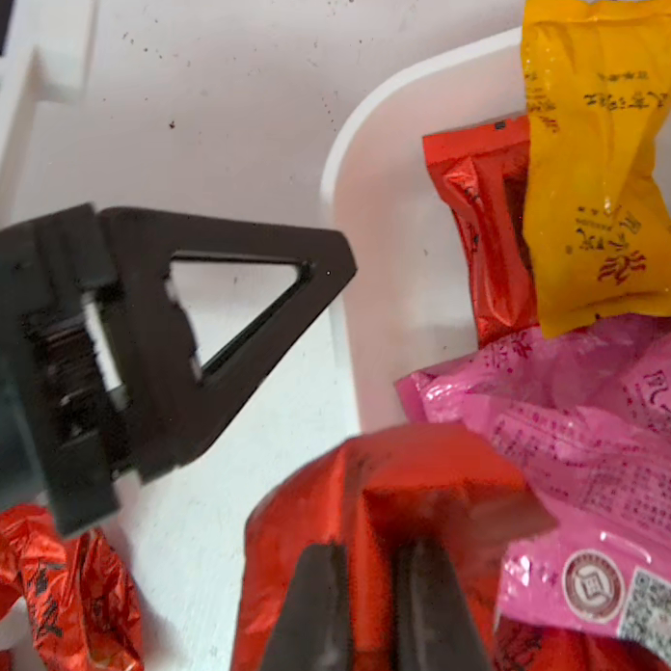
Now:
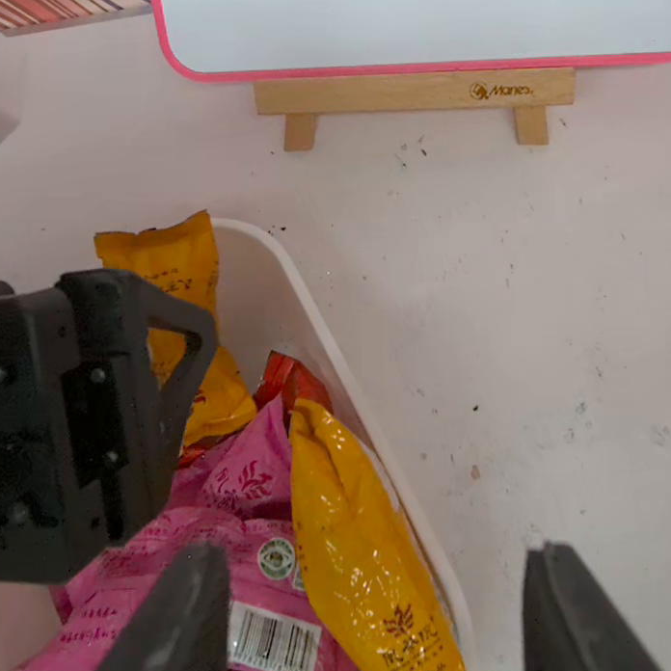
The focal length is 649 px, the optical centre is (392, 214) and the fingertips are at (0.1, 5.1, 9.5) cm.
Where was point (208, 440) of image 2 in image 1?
[628, 318]
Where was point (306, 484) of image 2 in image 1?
out of view
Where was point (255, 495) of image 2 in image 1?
out of view
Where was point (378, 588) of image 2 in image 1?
out of view
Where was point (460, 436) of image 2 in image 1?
out of view
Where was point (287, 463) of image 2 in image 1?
out of view
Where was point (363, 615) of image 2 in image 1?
out of view
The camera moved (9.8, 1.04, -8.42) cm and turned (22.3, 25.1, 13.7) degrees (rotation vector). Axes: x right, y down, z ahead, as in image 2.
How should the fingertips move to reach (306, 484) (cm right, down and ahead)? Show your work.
Same point in image 1: out of view, so can't triangulate
Estimated depth ≈ 23.1 cm
Right of the camera ≈ -3.1 cm
Down from the camera ≈ 9.0 cm
From the fingertips = (right, down, depth) - fingertips = (-3.1, 9.0, 23.1) - (0.1, 5.1, 9.5) = (-3.2, 3.9, 13.6) cm
Is that point where the fingertips would close? no
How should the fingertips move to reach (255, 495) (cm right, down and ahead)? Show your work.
Same point in image 1: out of view, so can't triangulate
Estimated depth ≈ 27.8 cm
Right of the camera ≈ -5.8 cm
Down from the camera ≈ 11.2 cm
From the fingertips = (right, down, depth) - fingertips = (-5.8, 11.2, 27.8) - (0.1, 5.1, 9.5) = (-5.9, 6.1, 18.3) cm
Is that point where the fingertips would close? no
